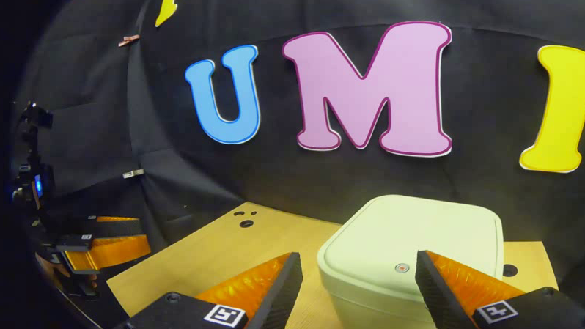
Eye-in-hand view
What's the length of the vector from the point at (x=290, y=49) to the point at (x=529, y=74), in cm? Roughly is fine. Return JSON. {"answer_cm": 48}
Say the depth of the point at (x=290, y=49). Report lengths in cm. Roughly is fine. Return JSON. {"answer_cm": 46}
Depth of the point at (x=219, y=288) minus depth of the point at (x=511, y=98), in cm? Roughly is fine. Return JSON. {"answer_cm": -15}
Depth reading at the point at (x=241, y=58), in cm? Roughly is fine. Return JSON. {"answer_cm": 55}
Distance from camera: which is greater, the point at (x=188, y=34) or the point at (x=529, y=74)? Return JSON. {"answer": "point at (x=188, y=34)"}
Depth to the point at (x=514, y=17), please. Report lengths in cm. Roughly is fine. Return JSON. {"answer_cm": 17}
